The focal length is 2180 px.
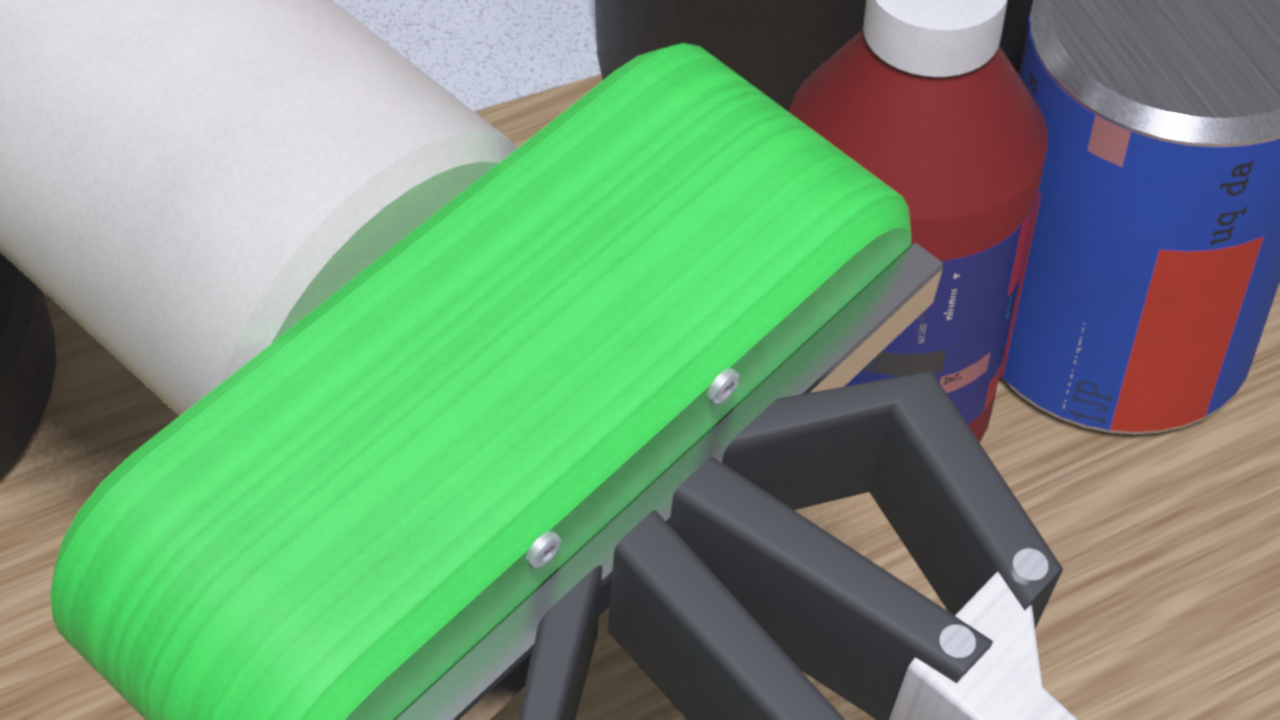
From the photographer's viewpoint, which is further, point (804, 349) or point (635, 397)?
point (804, 349)

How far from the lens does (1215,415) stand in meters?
0.570

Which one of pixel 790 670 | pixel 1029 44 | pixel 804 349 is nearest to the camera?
pixel 790 670

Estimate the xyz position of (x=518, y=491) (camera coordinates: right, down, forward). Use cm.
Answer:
(-1.5, 1.6, 27.3)

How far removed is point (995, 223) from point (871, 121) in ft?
0.123

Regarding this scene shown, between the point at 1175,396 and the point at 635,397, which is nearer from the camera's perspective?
the point at 635,397

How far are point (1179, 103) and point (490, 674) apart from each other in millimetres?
269

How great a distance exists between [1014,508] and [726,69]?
80 millimetres

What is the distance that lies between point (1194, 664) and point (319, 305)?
29.8 centimetres

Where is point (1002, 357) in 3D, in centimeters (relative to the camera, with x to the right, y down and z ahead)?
(9.0, -0.1, 54.4)

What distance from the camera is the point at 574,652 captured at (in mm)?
271

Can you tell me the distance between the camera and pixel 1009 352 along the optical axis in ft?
1.846

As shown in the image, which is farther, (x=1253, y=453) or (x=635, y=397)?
(x=1253, y=453)

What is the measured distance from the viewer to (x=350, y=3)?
0.674m

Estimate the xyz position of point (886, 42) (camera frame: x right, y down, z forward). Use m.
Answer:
(0.053, -0.068, 0.469)

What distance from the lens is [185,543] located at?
26.8cm

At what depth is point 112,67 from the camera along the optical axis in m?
0.296

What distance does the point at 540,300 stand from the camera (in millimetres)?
289

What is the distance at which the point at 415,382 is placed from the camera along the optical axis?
11.06 inches

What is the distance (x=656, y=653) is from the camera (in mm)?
288

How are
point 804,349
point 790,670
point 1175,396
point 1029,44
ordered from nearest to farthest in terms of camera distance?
point 790,670, point 804,349, point 1029,44, point 1175,396

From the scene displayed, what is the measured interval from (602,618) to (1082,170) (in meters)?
0.155

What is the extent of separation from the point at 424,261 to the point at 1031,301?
0.282 m
